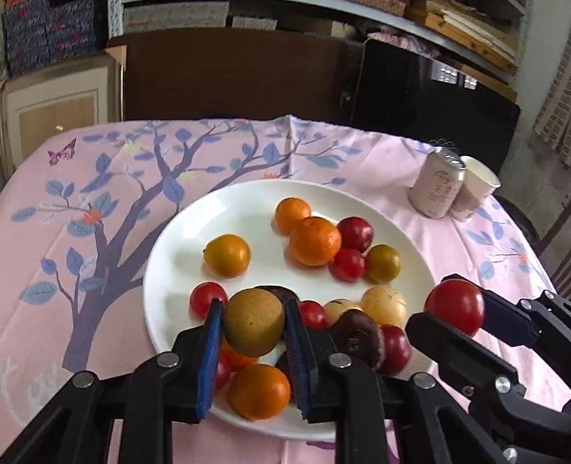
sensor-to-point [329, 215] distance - 30.9 centimeters
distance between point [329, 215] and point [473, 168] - 26.1 centimeters
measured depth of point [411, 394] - 6.5 centimeters
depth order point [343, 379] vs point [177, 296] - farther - Point [177, 296]
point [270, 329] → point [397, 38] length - 125.3 centimeters
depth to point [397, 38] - 89.6 centimeters
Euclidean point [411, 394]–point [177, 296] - 18.9 centimeters
